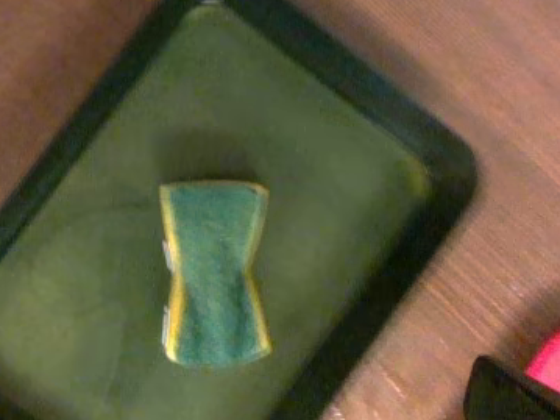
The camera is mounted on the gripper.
Question: Follow the gripper's pointing line: does it get within 2.2 cm of the tray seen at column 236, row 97?
(A) No
(B) Yes
Answer: (B)

Question: How far should the end effector advance along its axis to be level with the tray?
(A) 13.0 cm
(B) 21.1 cm
(C) 8.0 cm
Answer: (B)

